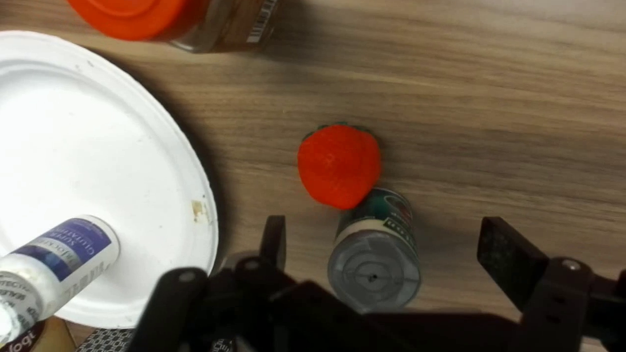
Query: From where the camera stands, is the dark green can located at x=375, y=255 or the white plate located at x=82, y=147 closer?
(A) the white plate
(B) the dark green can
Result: (B) the dark green can
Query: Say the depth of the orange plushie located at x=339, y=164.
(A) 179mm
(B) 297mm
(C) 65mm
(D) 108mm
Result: (A) 179mm
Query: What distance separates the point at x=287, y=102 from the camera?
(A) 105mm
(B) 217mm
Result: (B) 217mm
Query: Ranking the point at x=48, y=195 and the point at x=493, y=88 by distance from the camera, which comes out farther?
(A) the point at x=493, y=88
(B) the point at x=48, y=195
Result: (B) the point at x=48, y=195
